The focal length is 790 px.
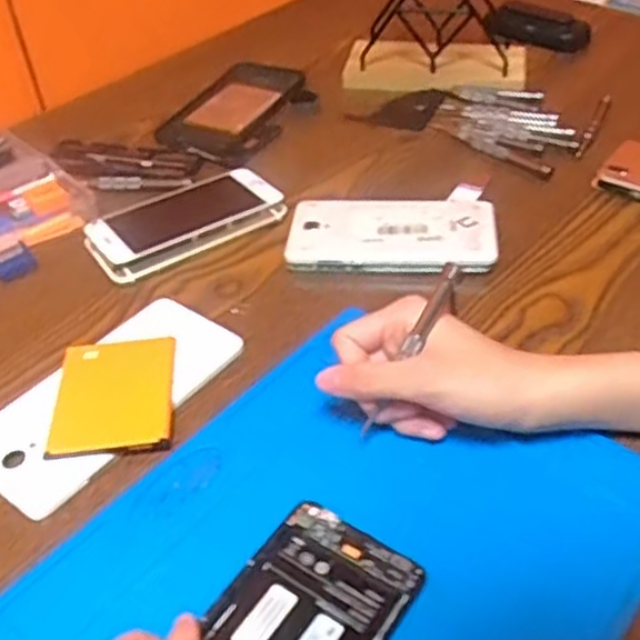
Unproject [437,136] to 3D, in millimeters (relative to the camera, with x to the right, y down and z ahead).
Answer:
(98, -154, 654)

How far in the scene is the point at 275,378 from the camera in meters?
0.470

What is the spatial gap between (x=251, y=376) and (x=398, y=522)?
134mm

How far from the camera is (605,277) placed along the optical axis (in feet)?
1.701

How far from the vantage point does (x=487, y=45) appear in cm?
72.0

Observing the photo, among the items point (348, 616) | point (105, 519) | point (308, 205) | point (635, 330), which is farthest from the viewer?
point (308, 205)

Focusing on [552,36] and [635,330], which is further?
[552,36]

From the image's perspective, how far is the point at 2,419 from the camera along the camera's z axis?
0.455m

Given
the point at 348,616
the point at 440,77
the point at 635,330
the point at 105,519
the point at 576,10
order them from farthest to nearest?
the point at 576,10 → the point at 440,77 → the point at 635,330 → the point at 105,519 → the point at 348,616

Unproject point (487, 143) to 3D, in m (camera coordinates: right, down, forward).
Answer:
(0.140, -0.147, 0.649)

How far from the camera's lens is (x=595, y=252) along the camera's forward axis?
54.1 centimetres

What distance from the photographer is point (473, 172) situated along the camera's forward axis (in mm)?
623

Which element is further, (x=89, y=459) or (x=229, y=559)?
(x=89, y=459)

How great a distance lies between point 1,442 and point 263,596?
0.568 feet

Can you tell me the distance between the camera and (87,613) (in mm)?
372

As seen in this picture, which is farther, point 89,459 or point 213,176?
point 213,176

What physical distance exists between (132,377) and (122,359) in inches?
0.65

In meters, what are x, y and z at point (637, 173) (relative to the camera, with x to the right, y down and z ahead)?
(0.239, -0.110, 0.578)

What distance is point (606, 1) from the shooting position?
0.862 meters

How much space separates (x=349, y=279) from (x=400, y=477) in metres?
0.170

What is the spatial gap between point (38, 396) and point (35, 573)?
0.108 meters

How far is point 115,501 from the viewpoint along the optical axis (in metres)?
0.420

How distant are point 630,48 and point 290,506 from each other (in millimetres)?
631
